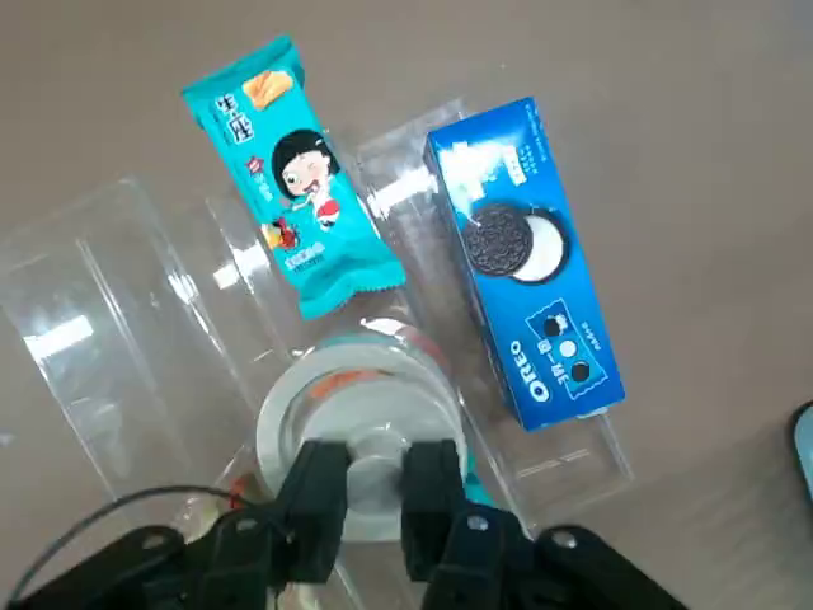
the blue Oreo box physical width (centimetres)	6.3
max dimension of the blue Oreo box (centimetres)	17.2
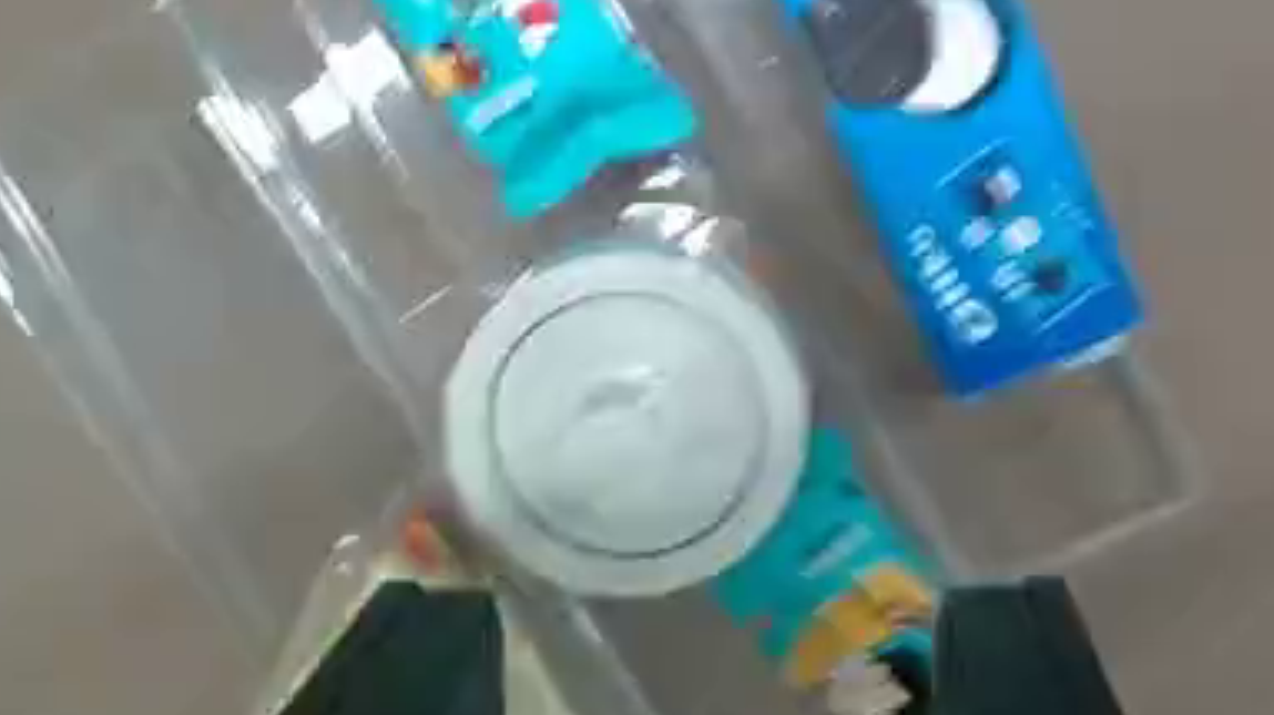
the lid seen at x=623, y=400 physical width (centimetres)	7.9
